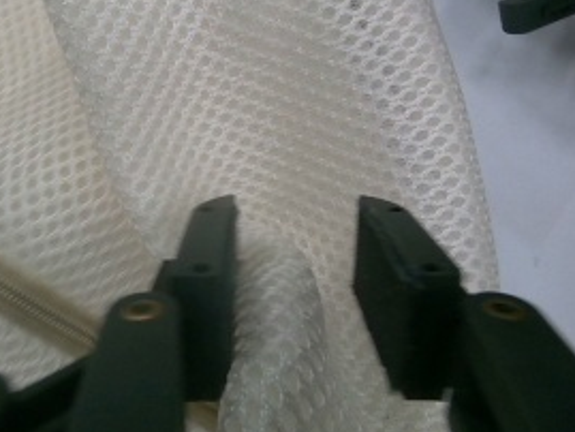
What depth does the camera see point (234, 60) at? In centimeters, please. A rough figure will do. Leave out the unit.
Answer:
14
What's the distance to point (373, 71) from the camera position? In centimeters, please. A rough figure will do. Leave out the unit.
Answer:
14
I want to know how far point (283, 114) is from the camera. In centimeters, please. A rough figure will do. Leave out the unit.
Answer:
14
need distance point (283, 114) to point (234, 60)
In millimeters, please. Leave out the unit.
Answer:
23
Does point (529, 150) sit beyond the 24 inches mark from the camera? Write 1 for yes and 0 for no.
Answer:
0
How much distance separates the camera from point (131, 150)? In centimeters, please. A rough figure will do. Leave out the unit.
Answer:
13
